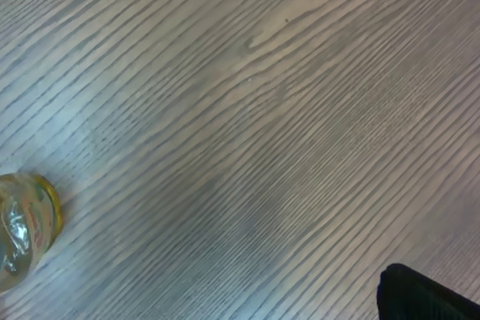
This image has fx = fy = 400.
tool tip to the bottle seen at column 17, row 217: 6 inches
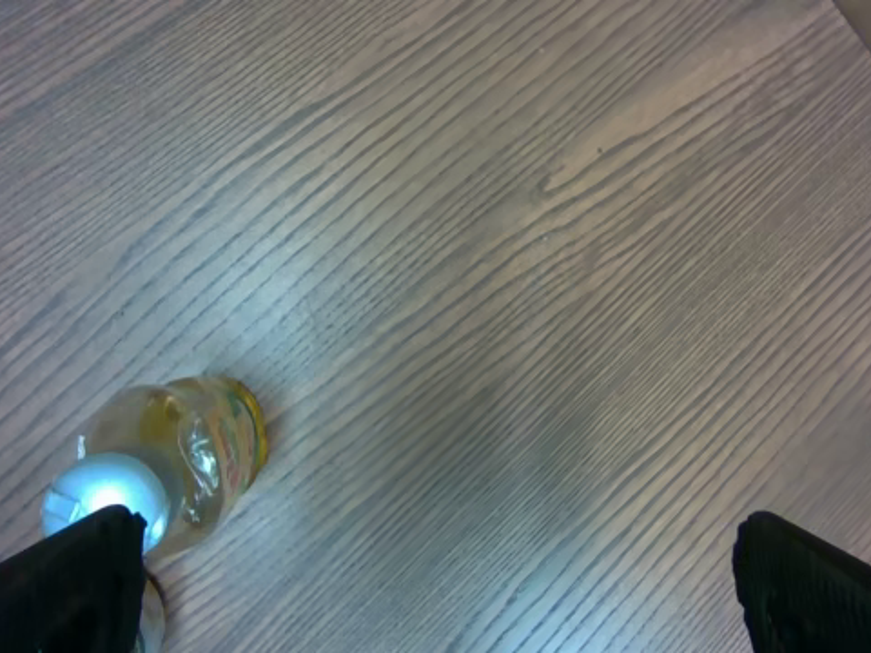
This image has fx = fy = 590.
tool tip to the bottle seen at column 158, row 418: 6 inches
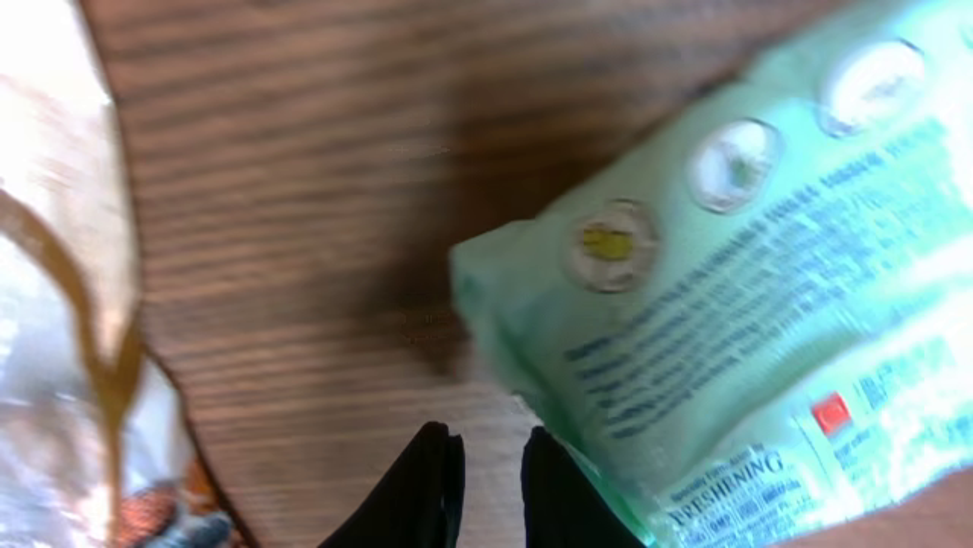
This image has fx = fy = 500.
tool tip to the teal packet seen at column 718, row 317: 2 inches
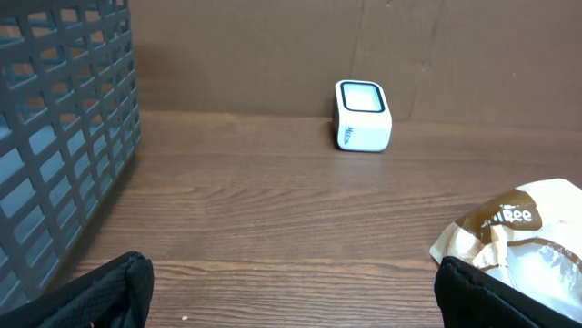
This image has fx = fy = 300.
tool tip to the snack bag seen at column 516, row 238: 10 inches
